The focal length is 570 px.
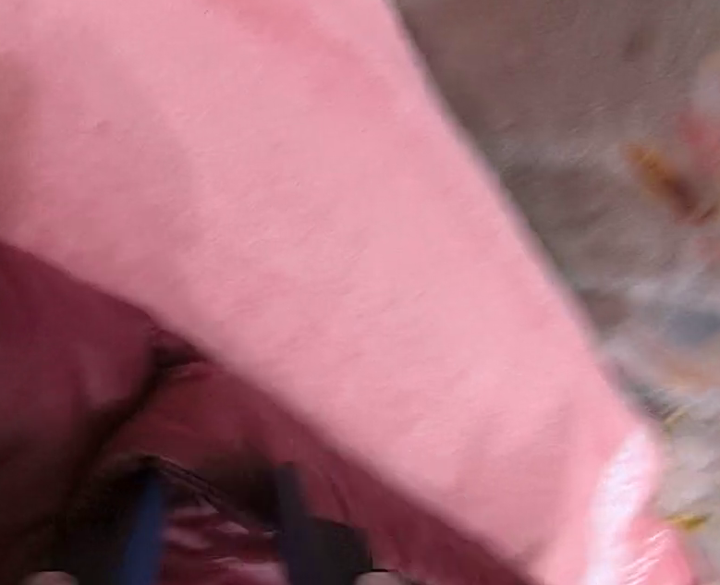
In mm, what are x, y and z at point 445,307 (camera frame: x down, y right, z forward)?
(5, 33, 216)

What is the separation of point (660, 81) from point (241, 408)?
0.194 metres

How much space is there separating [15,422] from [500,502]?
8.67 inches

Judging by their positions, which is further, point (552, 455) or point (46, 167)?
point (552, 455)

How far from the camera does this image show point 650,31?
0.567 feet

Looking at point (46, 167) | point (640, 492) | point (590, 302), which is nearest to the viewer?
point (46, 167)

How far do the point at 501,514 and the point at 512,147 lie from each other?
172 millimetres

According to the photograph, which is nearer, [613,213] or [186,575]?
[186,575]

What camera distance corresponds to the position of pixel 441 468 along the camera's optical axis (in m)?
0.216

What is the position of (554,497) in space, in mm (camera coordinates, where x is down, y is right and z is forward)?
(110, 114, 291)

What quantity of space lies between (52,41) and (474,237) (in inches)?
6.85

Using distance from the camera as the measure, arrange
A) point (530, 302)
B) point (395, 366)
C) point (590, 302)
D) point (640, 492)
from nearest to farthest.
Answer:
point (395, 366) → point (530, 302) → point (590, 302) → point (640, 492)

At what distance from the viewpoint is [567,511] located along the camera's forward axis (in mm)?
313

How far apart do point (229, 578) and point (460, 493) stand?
12.5 centimetres

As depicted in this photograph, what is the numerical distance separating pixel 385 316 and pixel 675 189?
0.155 m

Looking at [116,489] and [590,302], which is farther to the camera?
[590,302]

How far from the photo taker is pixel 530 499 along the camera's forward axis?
0.884ft

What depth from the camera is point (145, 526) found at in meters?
0.088

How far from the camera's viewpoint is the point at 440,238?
216mm

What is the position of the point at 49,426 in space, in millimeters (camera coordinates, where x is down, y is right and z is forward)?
(26, -59, 95)

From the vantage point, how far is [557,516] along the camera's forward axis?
30.0cm

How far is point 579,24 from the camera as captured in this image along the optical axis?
18.6cm

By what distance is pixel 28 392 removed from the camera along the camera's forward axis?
0.298 feet
